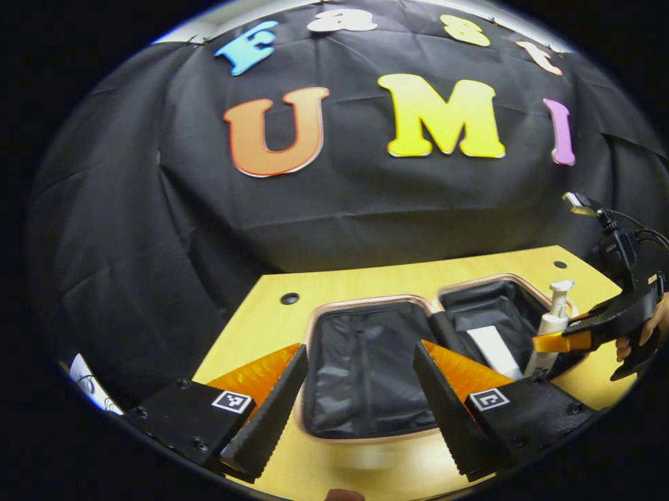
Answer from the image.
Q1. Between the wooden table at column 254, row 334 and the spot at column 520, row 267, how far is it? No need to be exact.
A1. Roughly 73cm.

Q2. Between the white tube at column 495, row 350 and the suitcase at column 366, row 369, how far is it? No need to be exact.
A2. Roughly 22cm.

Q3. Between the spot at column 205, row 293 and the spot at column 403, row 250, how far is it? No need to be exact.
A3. Roughly 67cm.

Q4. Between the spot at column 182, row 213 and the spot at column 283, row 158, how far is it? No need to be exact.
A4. Roughly 38cm.

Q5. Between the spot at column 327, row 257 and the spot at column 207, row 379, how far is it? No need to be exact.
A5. Roughly 47cm.

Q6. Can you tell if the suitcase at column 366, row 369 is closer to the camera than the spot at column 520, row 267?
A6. Yep.

